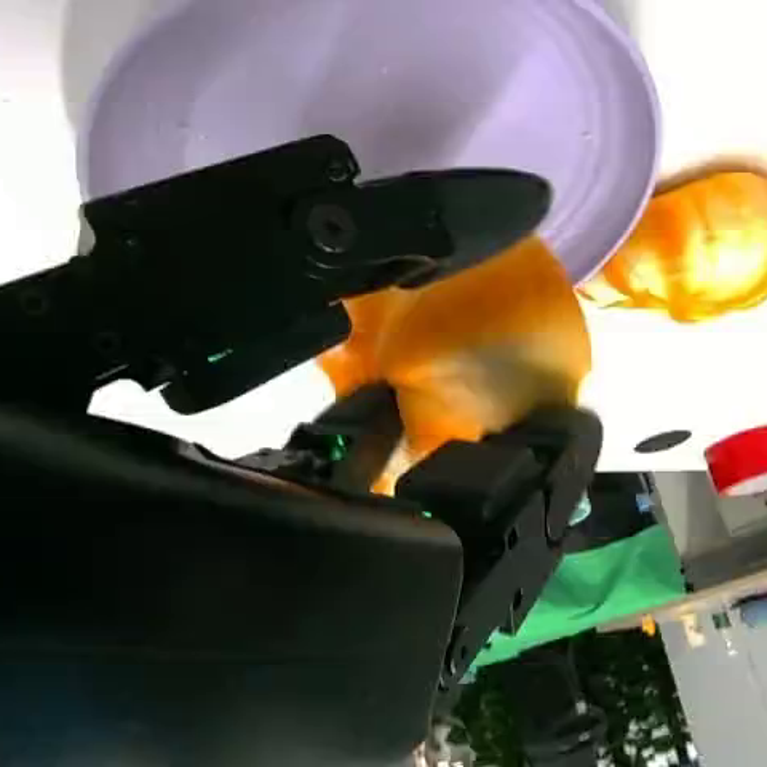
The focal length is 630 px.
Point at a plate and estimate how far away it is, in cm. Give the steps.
Pixel: (381, 95)
Endpoints: (79, 140), (659, 140)
Size in the image = 659 - 79 = 580 px
Actual size ≈ 18.2 cm
Depth = focal length × actual size / size in the image = 630 × 18.2 / 580 = 19.8 cm
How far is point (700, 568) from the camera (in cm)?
217.3
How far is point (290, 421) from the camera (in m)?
0.43
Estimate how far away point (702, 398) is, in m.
0.53
